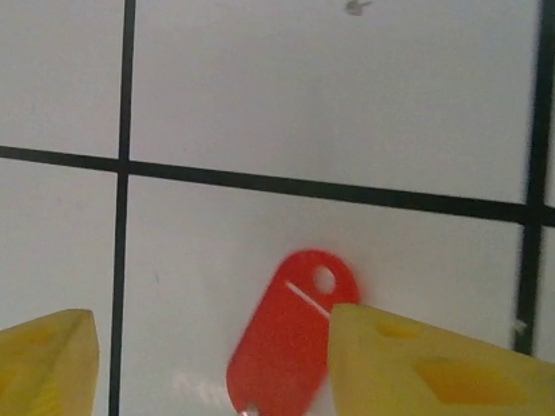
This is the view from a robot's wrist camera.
Next target the red key @ column 293, row 341: what gripper-frame move gets the fingertips there? -> Head 0.020 m to the right, 0.026 m down and 0.022 m forward.
